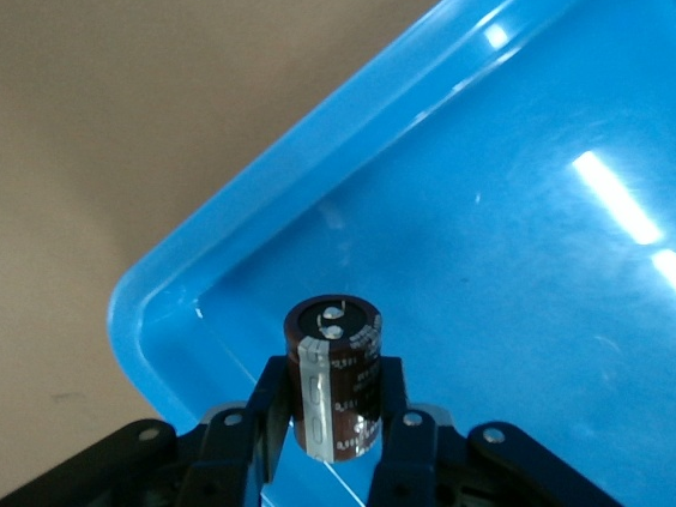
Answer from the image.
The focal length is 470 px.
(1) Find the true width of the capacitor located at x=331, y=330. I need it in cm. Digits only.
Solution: 2.6
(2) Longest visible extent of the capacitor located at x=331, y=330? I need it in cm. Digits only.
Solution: 5.0
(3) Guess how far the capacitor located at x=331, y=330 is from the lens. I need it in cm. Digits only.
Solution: 13.5
